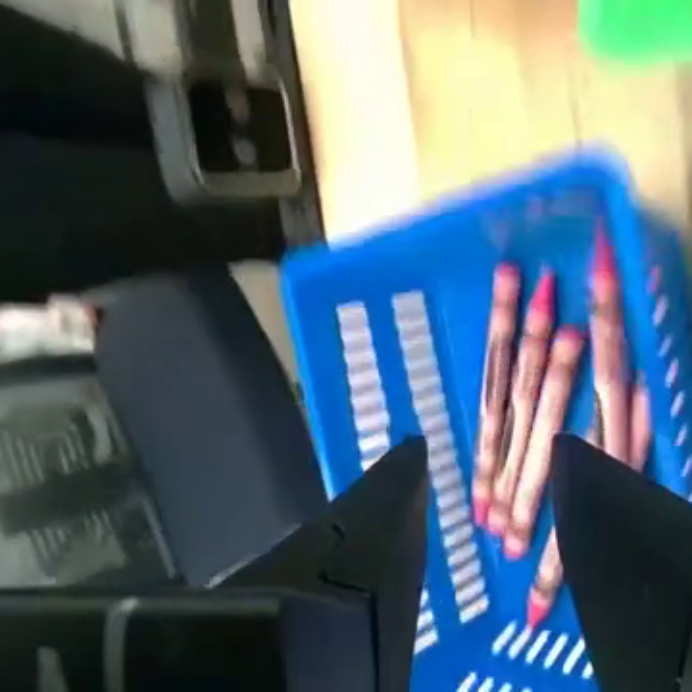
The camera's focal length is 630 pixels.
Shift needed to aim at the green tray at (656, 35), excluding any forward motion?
Right 2.7 centimetres; up 6.9 centimetres.
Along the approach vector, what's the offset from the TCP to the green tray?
2.1 centimetres.
